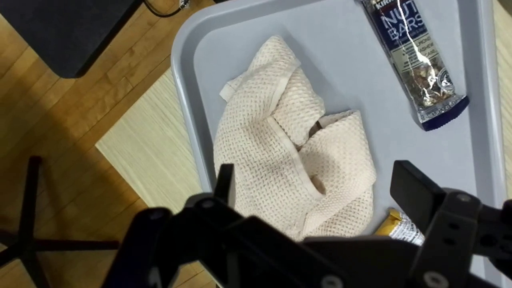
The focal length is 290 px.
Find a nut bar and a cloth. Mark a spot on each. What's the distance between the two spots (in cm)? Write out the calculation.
Nut bar: at (414, 61), depth ≈ 26.9 cm
Cloth: at (256, 160), depth ≈ 27.8 cm
Difference across the image ≈ 17.2 cm
Depth difference = 27.8 - 26.9 = 0.9 cm
Total distance = √(difference across the image² + depth difference²) = √(17.2² + 0.9²) = 17.2 cm
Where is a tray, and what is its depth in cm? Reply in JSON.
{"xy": [344, 51], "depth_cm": 29.4}
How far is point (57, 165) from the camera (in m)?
1.296
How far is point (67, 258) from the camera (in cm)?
139.9
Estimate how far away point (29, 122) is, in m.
1.278
